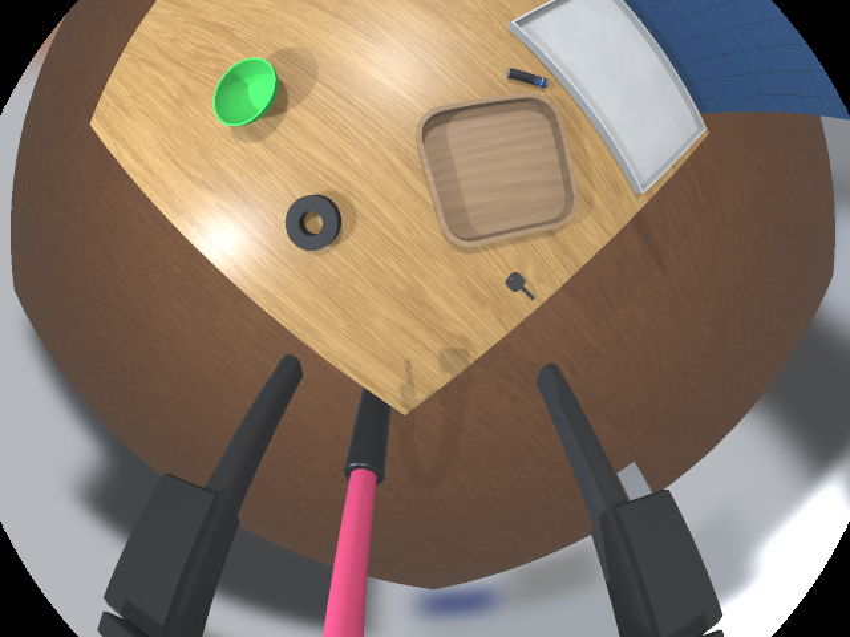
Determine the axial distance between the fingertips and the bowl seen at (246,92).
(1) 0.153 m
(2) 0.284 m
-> 2
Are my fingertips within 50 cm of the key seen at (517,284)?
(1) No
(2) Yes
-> 2
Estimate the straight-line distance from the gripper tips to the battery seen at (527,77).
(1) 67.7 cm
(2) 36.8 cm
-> 2
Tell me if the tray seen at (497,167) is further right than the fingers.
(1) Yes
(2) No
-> 1
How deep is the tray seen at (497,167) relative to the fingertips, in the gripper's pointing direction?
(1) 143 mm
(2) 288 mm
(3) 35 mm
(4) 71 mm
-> 2
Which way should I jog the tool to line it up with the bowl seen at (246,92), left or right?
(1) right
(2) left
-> 2
